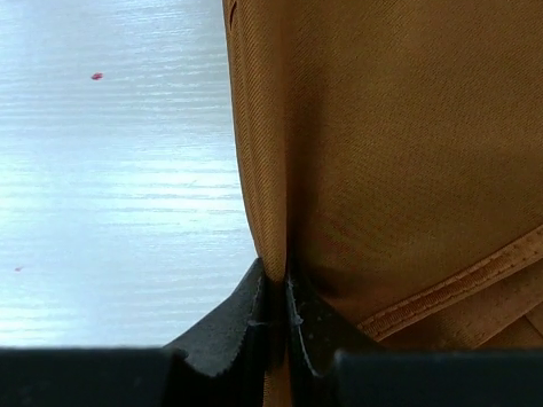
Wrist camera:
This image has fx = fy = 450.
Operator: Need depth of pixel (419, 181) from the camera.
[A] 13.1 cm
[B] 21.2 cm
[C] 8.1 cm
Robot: A
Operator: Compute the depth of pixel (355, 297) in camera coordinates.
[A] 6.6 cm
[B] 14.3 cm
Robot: B
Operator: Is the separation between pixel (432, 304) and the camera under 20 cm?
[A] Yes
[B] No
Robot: A
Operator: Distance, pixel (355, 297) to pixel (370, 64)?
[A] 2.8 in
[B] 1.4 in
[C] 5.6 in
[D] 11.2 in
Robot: A
